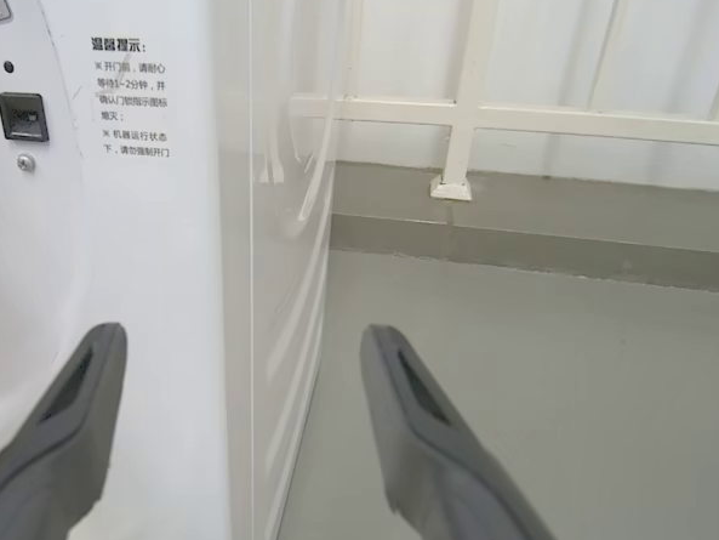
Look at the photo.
Q: Quick sanity check: the point at [382, 222] more than 47 centimeters out from the camera?
A: yes
Q: How far do you reckon the point at [559, 141] is from the point at [66, 291]?
A: 121.0 centimeters
Q: What's the 3D distance the point at [433, 117] to the point at [571, 114]?
A: 23.7 centimeters
Q: So how far is the point at [29, 496] from the point at [382, 222]?
A: 109.1 centimeters
Q: camera to the point at [287, 536] longer than camera to the point at [433, 117]?
A: no
